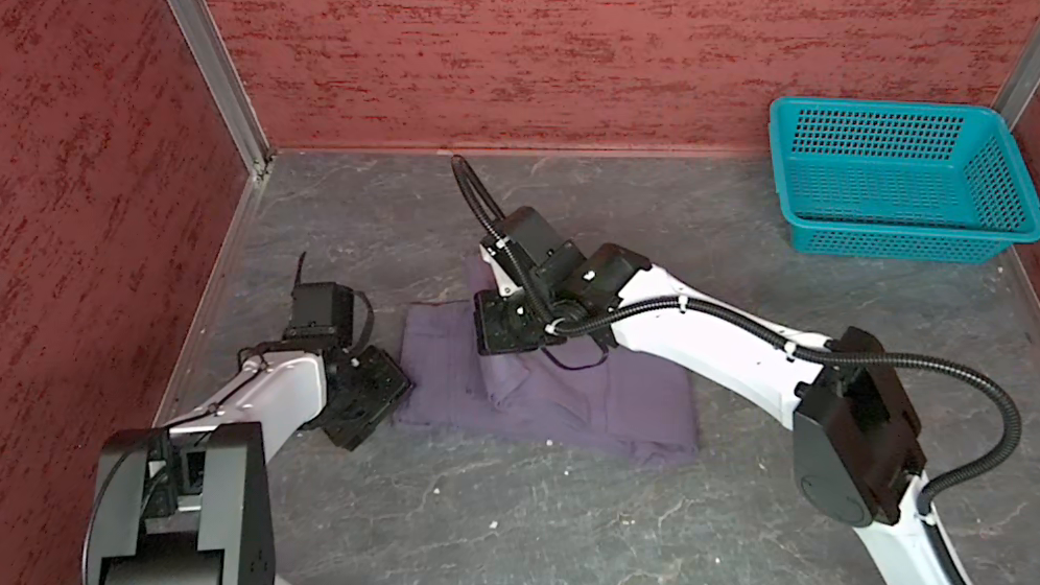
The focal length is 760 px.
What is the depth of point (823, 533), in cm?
86.4
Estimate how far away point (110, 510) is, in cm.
45.6
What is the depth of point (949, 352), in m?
1.022
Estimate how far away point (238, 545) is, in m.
0.451
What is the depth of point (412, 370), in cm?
95.3
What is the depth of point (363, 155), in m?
1.253
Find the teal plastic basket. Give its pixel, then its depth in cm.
(854, 178), 120.9 cm
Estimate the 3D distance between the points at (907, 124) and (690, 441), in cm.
63.0
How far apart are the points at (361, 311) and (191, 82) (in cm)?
41.4
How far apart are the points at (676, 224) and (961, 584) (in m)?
0.634
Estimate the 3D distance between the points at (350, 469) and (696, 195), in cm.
63.6
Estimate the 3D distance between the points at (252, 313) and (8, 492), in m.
0.356
